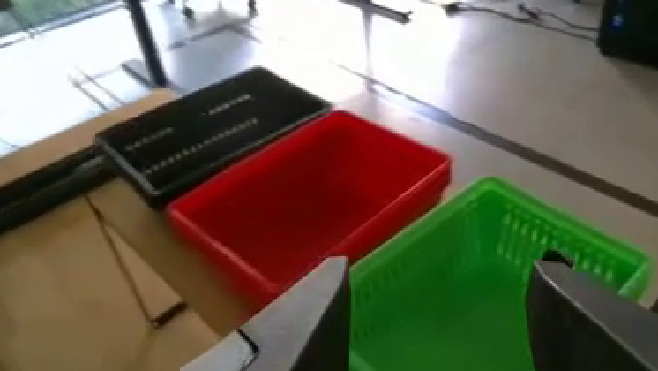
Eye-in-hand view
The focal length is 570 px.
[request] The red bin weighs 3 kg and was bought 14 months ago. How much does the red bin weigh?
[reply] The red bin weighs 3 kg.
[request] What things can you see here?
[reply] Gripper jaws, colourful plastic containers, cardboard, floor, cables
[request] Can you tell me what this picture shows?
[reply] A gripper is held over a green plastic basket, with a red bin and a black tray lined up beside it.
[request] the depth at the green basket at (493, 311) in m?
[reply] 0.36 m
[request] Quick check: how far is the surface at (300, 301) from the surface at (496, 295) in m?
[reply] 0.31 m
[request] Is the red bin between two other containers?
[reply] Yes, it is.
